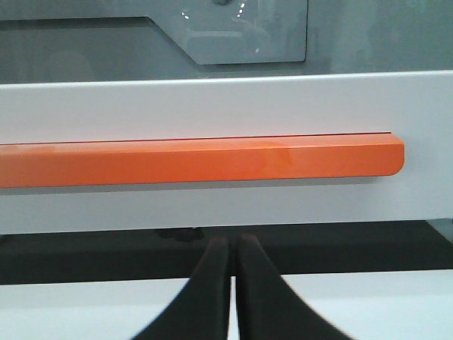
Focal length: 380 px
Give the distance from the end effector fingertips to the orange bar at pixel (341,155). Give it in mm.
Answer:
132 millimetres.
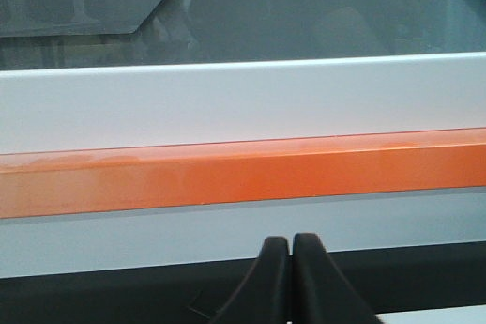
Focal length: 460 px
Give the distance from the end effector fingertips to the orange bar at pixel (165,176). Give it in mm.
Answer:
99 millimetres.
